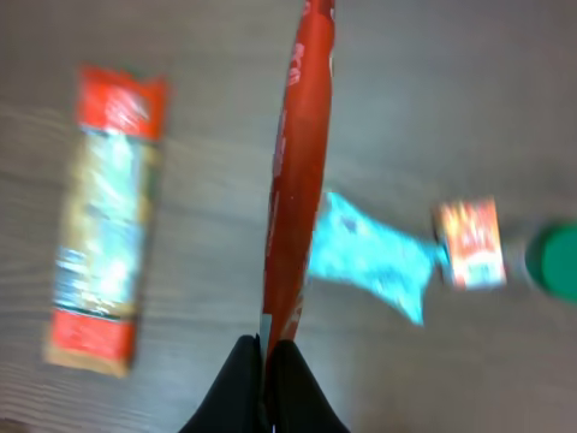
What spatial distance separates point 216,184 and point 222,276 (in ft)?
0.31

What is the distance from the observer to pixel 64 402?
42.0 cm

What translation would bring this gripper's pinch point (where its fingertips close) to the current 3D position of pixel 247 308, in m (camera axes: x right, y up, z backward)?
(-0.039, -0.062, -0.313)

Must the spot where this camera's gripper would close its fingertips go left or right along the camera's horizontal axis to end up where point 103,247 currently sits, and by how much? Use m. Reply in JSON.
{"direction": "left", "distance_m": 0.176}

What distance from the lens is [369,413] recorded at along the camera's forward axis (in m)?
0.41

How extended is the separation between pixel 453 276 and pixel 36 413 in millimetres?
470

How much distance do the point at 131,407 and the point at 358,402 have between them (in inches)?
9.68

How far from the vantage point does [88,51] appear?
1.301 feet

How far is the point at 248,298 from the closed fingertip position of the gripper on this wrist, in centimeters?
31.9

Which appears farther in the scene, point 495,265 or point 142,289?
point 142,289

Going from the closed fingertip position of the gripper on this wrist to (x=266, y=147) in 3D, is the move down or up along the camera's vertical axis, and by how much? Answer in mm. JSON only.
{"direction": "up", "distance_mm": 105}

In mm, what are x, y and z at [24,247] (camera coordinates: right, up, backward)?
(-288, -33, -410)

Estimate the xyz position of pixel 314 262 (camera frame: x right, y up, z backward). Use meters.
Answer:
(0.025, -0.045, -0.382)

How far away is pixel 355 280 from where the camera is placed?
37.8 centimetres

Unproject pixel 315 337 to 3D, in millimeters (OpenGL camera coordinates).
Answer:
(28, -126, -407)

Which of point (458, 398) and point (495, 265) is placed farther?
point (458, 398)

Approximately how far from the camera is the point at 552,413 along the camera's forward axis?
0.41m

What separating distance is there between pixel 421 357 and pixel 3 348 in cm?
45.5

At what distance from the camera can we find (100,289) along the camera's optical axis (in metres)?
0.38

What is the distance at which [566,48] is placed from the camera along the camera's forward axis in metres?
0.39

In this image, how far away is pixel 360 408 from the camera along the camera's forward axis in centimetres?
41.1

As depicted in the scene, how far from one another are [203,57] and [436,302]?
0.34 meters

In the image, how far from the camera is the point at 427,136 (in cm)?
39.3

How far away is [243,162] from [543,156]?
0.30m
